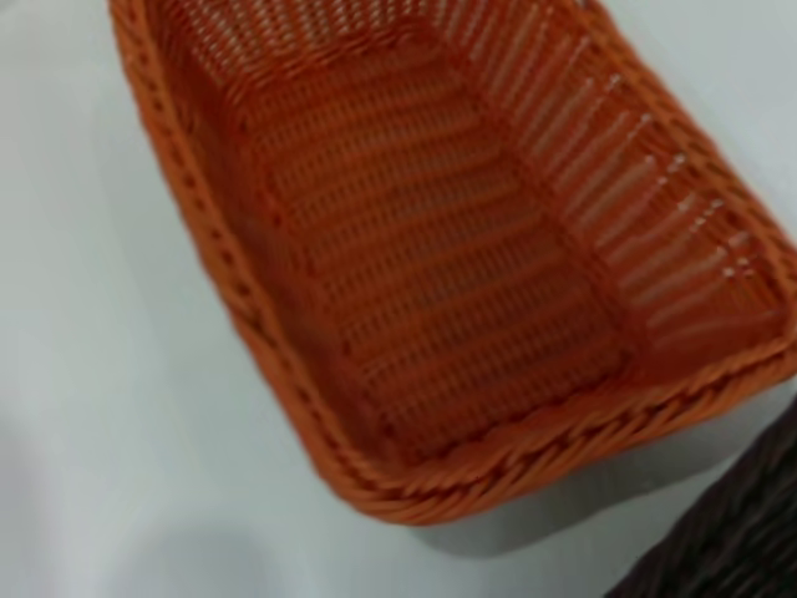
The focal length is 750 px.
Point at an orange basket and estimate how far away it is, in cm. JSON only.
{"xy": [488, 262], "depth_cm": 35.6}
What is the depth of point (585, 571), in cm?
31.2
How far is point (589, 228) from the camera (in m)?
0.355
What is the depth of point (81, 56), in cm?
41.1
